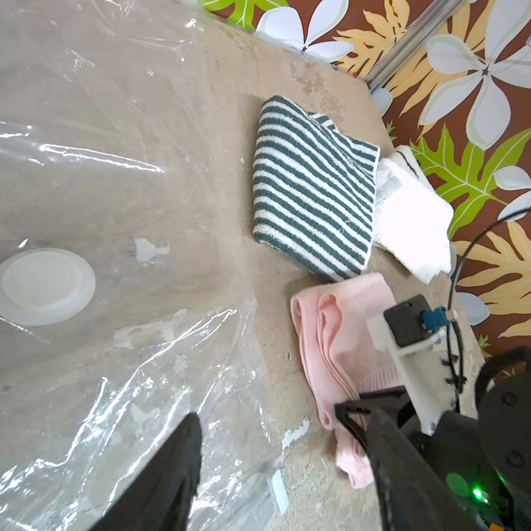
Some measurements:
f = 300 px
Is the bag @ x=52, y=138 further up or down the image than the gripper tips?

up

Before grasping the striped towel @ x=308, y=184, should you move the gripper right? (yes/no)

yes

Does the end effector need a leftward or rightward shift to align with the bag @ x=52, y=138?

left

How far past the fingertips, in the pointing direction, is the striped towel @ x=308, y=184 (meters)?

0.321

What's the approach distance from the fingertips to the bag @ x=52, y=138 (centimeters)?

20.5

